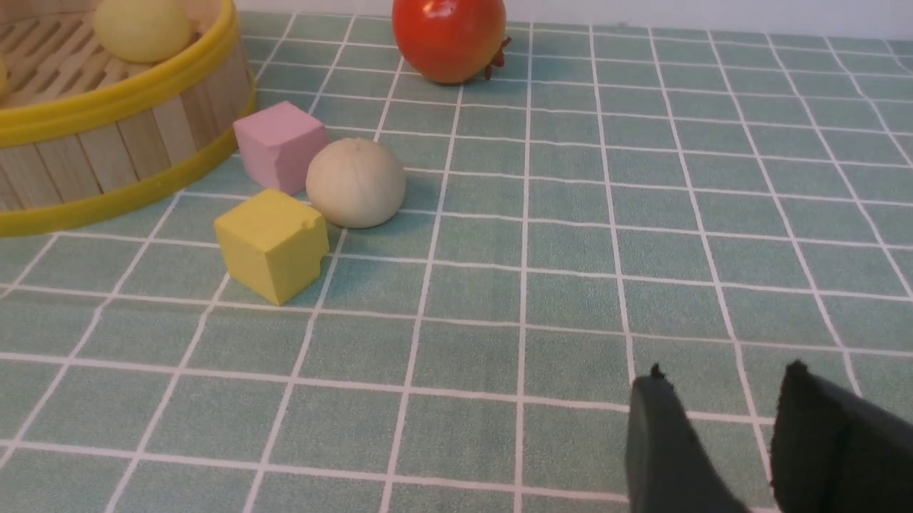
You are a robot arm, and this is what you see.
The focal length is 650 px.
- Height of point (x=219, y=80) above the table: 0.046 m
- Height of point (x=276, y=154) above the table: 0.029 m
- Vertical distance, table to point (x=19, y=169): 0.039 m
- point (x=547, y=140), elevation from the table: 0.000 m
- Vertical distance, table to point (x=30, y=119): 0.064 m
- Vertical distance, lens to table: 0.229 m
